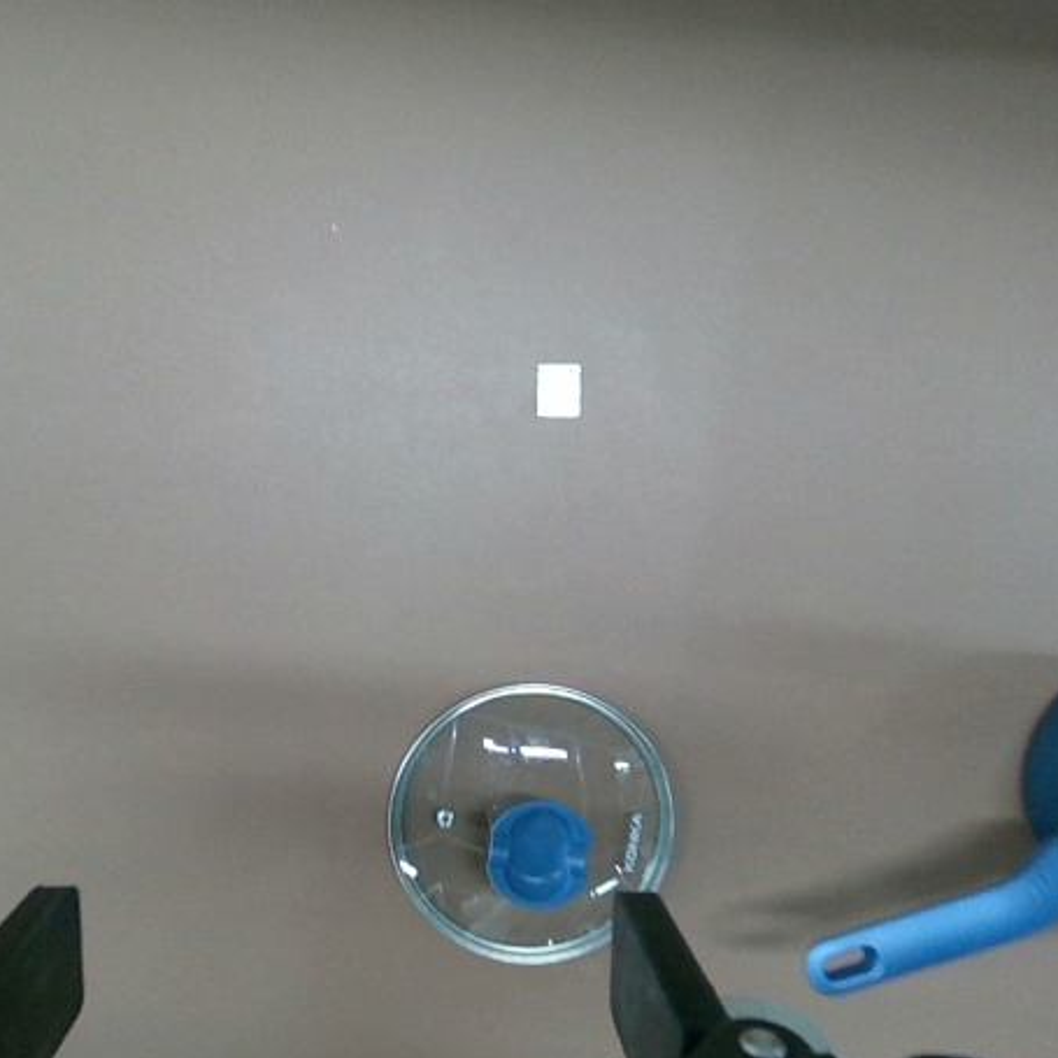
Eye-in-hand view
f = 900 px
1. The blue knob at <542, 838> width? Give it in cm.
5.2 centimetres
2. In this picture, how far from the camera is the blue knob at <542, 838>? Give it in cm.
49.5 centimetres
